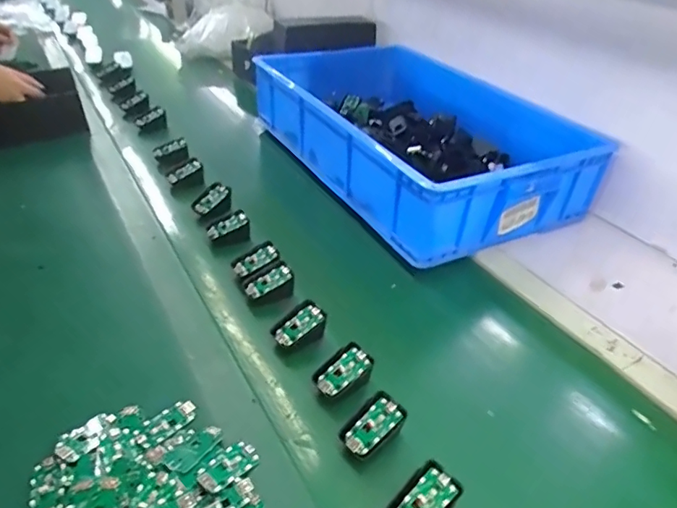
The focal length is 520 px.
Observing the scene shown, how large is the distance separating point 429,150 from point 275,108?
343mm

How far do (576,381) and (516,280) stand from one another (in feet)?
0.594

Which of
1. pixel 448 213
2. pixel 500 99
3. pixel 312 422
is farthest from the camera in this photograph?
pixel 500 99

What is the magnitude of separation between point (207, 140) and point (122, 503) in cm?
81.1

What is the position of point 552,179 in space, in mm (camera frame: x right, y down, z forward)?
(330, -115, 798)

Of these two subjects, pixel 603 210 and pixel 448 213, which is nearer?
pixel 448 213

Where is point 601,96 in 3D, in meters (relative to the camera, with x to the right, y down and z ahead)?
(0.582, -0.348, 1.147)

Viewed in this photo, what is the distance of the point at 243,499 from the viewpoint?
478 mm

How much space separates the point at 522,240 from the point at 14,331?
103.9cm

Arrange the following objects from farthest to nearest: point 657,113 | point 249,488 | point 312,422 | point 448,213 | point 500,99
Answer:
point 657,113
point 500,99
point 448,213
point 312,422
point 249,488

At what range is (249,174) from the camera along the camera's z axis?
3.411 feet

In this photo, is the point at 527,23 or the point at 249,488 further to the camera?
the point at 527,23

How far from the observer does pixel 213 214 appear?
891mm

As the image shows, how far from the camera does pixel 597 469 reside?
61.4cm

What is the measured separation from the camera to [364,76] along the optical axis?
1.236 m

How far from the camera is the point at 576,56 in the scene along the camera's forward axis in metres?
1.155

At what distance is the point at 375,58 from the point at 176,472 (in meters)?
1.032

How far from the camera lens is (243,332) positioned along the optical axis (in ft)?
2.236

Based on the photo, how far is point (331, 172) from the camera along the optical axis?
93.1cm

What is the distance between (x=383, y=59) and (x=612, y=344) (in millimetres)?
846

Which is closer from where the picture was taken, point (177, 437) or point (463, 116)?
point (177, 437)

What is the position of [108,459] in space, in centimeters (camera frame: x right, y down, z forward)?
(-22.3, 20.0, 50.4)

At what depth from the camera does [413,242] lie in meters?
0.762
